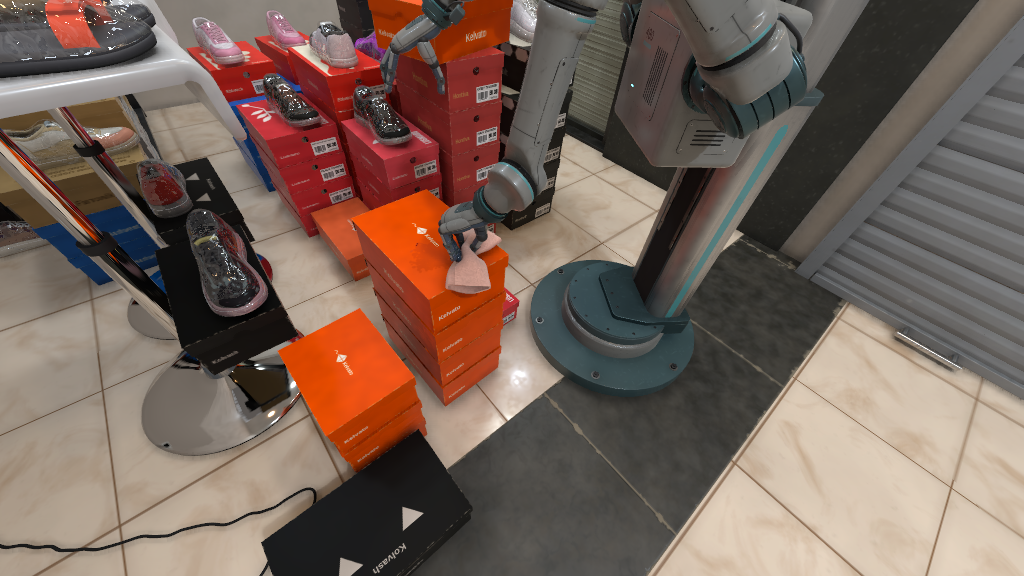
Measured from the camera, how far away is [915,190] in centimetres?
114.7

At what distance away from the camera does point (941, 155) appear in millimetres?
1073

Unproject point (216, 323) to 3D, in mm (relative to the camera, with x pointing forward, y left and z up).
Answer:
(725, 587, -71)

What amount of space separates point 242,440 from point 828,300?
1973 mm

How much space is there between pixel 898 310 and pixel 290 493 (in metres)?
1.99

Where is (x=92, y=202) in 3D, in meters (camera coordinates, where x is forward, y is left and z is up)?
(1.086, 1.248, 0.254)

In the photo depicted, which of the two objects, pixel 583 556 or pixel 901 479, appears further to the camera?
pixel 901 479

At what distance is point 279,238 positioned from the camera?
1.43 m

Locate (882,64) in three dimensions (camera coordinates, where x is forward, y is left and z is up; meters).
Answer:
(1.113, -1.130, 0.682)

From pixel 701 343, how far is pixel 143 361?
169.6 cm

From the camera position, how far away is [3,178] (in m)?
1.00

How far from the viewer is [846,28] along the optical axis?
1.870 ft

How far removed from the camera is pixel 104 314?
114.1cm

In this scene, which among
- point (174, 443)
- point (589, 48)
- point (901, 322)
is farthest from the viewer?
point (589, 48)

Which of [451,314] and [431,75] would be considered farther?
[431,75]

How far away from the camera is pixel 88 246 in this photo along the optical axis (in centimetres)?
63.8

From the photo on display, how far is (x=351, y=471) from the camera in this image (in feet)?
2.91

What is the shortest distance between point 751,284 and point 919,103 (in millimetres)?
699

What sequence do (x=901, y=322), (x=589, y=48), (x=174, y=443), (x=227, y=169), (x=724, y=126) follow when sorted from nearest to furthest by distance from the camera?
(x=724, y=126), (x=174, y=443), (x=901, y=322), (x=227, y=169), (x=589, y=48)

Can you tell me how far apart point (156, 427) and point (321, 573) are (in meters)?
0.61

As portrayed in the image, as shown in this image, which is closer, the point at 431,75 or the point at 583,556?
the point at 583,556

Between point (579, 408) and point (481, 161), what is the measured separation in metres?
0.86

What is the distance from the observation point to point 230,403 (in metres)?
0.94
